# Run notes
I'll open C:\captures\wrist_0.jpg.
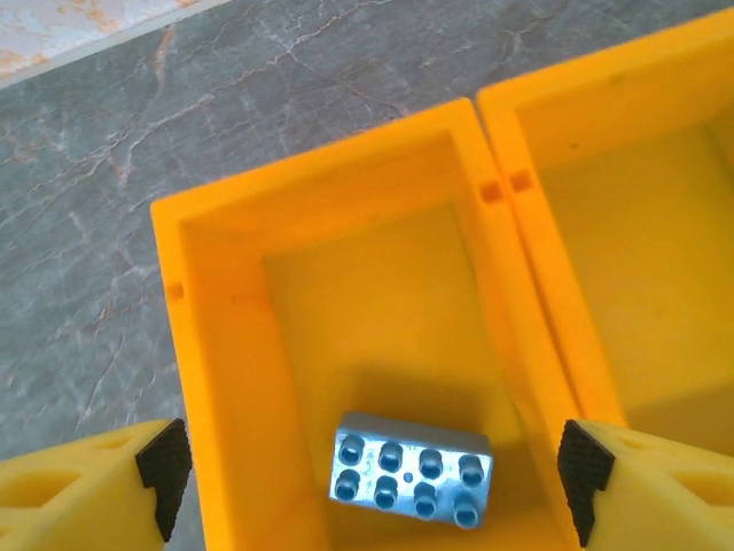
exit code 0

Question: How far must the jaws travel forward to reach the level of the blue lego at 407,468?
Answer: Approx. 0.061 m

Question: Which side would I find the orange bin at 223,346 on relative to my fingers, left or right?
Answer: Left

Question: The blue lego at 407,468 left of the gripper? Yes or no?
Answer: No

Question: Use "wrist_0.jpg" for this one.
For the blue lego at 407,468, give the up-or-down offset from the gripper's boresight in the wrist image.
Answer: Down 0.080 m

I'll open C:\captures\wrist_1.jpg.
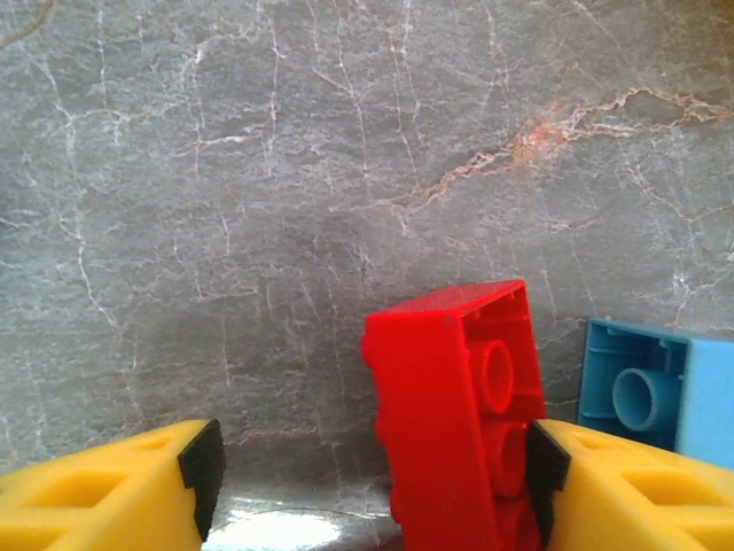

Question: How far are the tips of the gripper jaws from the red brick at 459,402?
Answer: Approx. 0.031 m

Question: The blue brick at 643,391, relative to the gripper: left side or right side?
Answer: Right

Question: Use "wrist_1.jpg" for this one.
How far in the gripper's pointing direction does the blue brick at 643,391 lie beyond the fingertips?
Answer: Approx. 0.006 m

